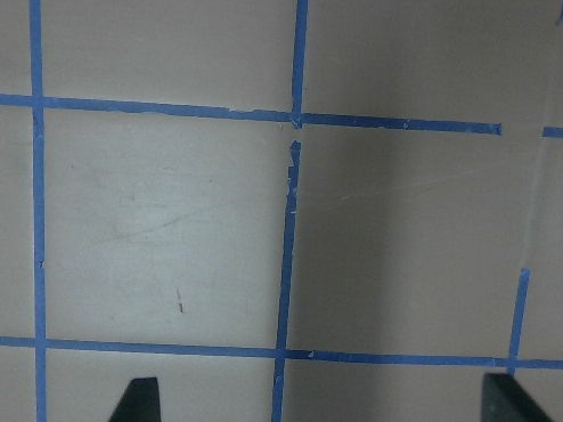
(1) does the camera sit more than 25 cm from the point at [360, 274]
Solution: yes
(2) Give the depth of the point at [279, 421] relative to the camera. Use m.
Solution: approx. 0.560 m
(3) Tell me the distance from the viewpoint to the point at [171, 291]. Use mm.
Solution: approx. 526 mm
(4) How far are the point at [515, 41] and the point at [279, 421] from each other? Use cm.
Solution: approx. 44.2 cm
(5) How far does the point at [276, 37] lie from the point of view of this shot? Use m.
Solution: approx. 0.479 m
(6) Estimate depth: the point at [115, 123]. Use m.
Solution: approx. 0.490 m
